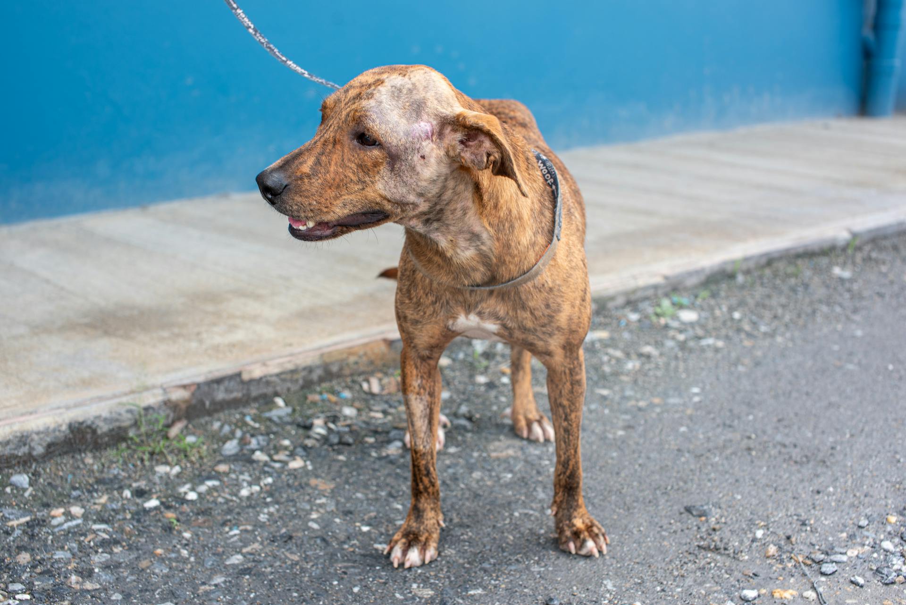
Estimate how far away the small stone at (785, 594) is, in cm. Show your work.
Endpoints: (771, 593), (798, 594)
Physical span ≈ 8.0 cm
Span in pixels = √((798 − 771)² + (594 − 593)²) = 27 px
Focal length ≈ 870 px
Distance from the camera = focal length × physical span / span in pixels = 870 × 8.0 / 27 = 257.8 cm
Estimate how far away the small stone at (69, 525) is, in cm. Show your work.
Endpoints: (53, 530), (82, 520)
Physical span ≈ 10.4 cm
Span in pixels = √((82 − 53)² + (530 − 520)²) = 31 px
Distance from the camera = focal length × physical span / span in pixels = 870 × 10.4 / 31 = 291.9 cm
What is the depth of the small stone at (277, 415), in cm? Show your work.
Endpoints: (264, 416), (292, 407)
Physical span ≈ 12.5 cm
Span in pixels = √((292 − 264)² + (416 − 407)²) = 29 px
Distance from the camera = focal length × physical span / span in pixels = 870 × 12.5 / 29 = 375.0 cm
